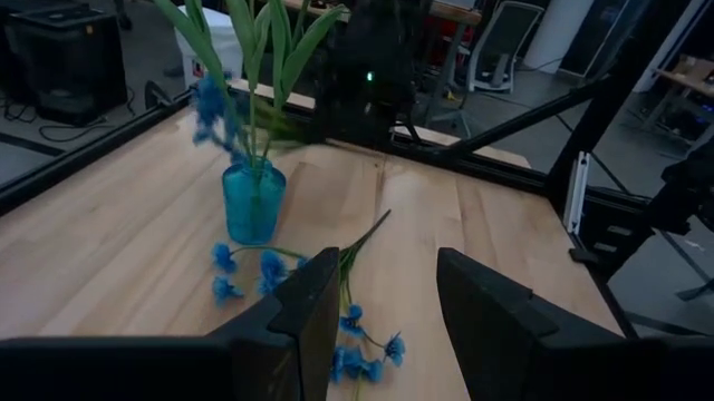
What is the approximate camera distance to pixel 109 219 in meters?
0.410

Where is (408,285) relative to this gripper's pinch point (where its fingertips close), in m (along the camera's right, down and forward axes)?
(0.049, 0.079, 0.322)

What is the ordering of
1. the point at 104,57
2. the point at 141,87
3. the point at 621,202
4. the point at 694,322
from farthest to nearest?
the point at 141,87, the point at 104,57, the point at 694,322, the point at 621,202

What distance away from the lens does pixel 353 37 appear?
1.307ft

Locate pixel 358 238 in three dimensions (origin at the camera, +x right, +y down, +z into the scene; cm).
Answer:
(-0.1, 4.6, 47.9)

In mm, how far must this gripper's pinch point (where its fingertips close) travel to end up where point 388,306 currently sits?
306

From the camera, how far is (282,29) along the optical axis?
28.8 centimetres

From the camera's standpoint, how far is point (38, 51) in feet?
5.975

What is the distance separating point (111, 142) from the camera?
1.680ft

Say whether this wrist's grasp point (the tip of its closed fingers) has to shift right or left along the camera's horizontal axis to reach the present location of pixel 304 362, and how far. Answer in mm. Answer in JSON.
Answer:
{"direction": "left", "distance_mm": 20}

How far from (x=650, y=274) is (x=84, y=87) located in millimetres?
3261

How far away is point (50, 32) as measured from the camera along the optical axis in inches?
69.37

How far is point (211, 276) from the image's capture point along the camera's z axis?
1.242ft

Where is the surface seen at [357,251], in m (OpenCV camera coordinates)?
(-0.002, 0.060, 0.460)

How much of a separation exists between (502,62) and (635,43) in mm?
2492

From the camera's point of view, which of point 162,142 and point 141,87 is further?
point 141,87

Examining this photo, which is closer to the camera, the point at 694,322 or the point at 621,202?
the point at 621,202

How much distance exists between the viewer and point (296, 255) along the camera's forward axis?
16.95 inches

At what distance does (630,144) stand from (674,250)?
74.86 inches

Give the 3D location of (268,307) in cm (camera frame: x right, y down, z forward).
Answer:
(-1.7, 2.0, 6.8)

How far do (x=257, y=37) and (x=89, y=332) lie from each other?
0.946ft

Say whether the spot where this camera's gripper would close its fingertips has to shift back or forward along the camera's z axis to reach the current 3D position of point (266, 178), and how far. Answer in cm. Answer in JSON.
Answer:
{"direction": "forward", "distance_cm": 29.4}

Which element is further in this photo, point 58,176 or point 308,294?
point 58,176

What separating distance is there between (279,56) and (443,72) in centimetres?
261.5

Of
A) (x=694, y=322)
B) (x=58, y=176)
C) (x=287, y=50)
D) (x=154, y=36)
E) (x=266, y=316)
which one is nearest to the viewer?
(x=266, y=316)

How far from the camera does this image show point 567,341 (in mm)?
56

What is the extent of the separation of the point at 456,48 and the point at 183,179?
247.1 centimetres
